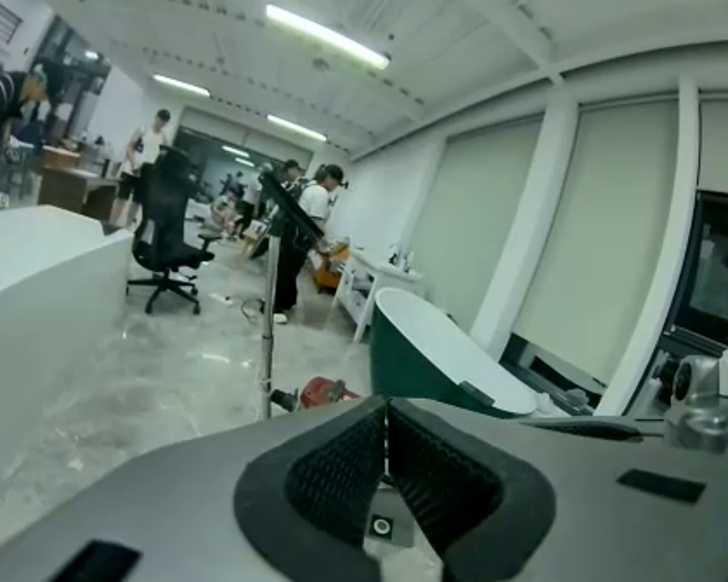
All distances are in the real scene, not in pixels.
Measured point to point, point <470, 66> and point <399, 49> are 2.4 feet apart.
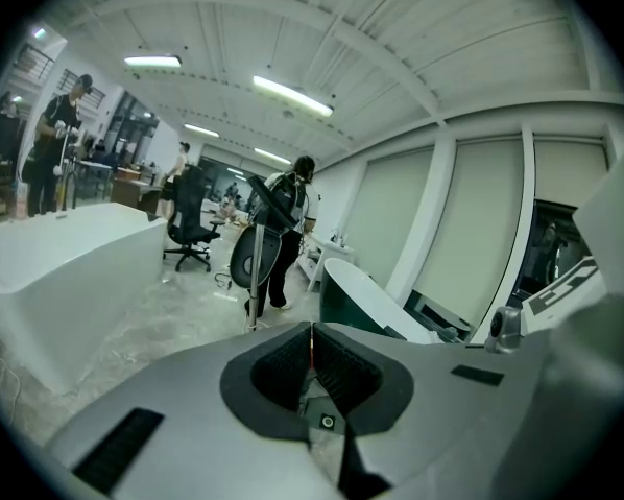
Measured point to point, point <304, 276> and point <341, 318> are 5.5 feet apart.
